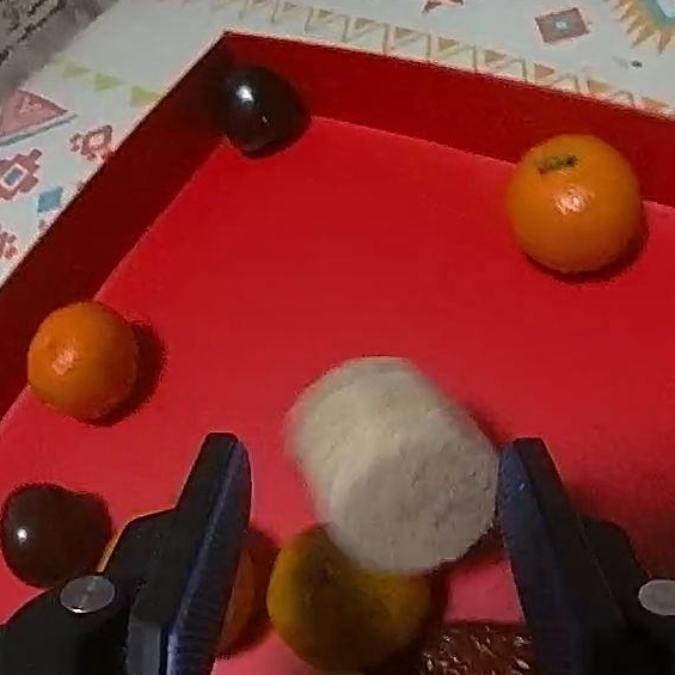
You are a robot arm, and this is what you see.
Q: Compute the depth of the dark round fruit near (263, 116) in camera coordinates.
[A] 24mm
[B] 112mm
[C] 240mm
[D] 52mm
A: [C] 240mm
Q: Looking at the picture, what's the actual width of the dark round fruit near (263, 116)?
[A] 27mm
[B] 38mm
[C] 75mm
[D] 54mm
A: [A] 27mm
